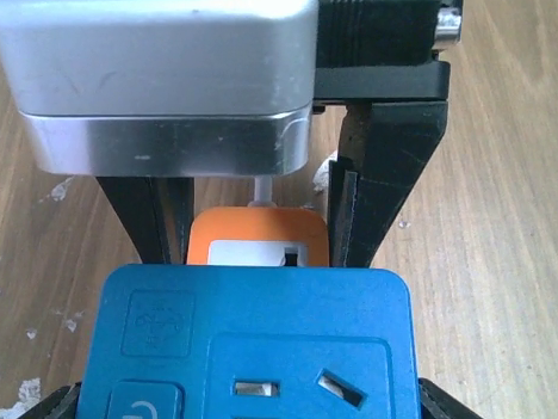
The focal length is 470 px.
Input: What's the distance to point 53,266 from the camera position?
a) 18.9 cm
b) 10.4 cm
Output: a)
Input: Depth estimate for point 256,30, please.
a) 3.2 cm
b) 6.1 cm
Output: b)
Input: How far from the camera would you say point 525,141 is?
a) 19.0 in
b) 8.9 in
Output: b)
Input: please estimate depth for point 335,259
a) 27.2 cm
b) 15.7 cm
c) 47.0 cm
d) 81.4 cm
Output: b)
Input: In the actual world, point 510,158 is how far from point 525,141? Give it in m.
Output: 0.013 m
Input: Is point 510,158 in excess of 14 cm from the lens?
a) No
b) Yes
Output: b)
